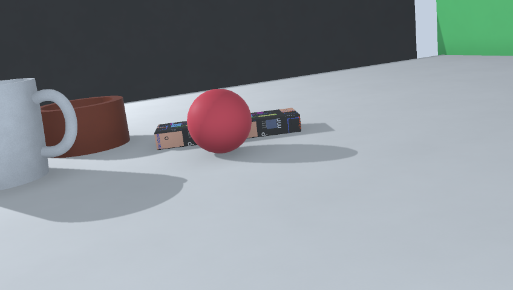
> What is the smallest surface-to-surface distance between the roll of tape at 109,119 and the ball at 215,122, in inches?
4.4 inches
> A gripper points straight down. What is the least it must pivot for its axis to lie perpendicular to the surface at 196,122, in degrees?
80°
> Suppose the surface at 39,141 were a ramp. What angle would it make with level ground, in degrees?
87°
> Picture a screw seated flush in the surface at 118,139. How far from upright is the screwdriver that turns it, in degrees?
90°
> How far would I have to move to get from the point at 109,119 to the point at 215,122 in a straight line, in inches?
6.1 inches
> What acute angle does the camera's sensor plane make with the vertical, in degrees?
13°
